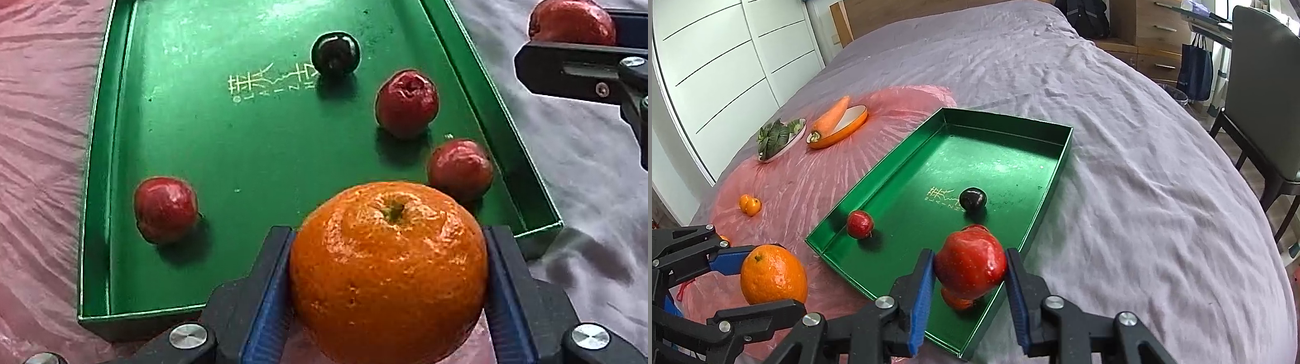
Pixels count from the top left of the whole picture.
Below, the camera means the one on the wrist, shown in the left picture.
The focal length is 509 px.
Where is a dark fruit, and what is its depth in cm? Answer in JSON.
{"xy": [335, 53], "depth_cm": 29.0}
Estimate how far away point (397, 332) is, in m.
0.088
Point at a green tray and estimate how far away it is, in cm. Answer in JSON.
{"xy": [218, 14], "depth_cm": 34.1}
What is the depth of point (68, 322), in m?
0.199
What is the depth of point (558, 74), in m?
0.161
